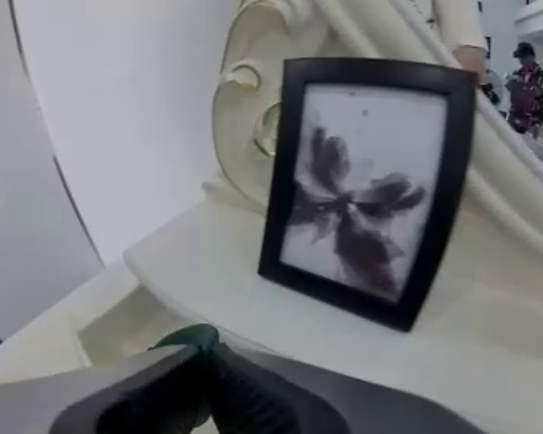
From pixel (378, 260), how far is pixel (148, 152)? Give it in meters.
Answer:
about 0.400 m
From pixel (396, 255), how far is pixel (218, 148)? Give it in meters.
Answer:
about 0.185 m
From pixel (133, 138), how far is pixel (253, 109)? Give it in meters.
Answer:
about 0.307 m
camera distance: pixel (378, 260) less than pixel (148, 152)? Reply YES or NO.
Answer:
YES
What is the distance between the camera and pixel (250, 64)? Give it in meters.
Answer:
about 0.189 m
Find the depth of pixel (253, 109). Give it in meters.
Answer:
about 0.208 m
